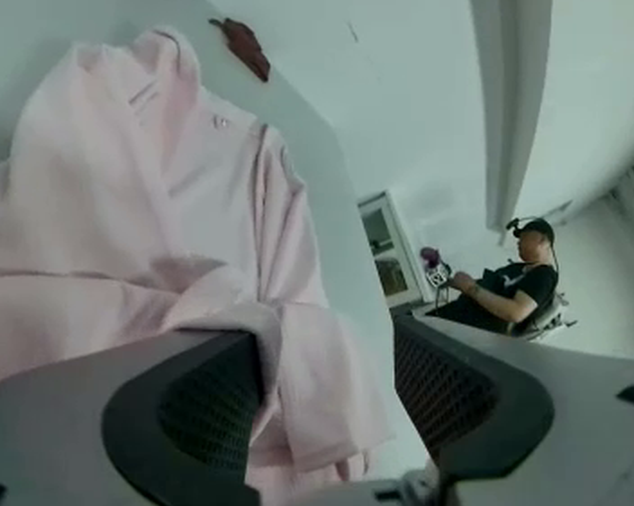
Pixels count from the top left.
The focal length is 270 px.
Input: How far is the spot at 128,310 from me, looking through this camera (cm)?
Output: about 16.0 cm
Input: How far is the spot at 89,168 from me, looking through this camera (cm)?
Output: about 14.6 cm
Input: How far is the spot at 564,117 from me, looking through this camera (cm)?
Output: about 79.5 cm
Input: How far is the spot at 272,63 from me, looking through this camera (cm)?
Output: about 59.7 cm
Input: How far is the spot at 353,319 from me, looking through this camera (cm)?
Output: about 52.0 cm
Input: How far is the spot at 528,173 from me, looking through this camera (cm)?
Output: about 120.8 cm
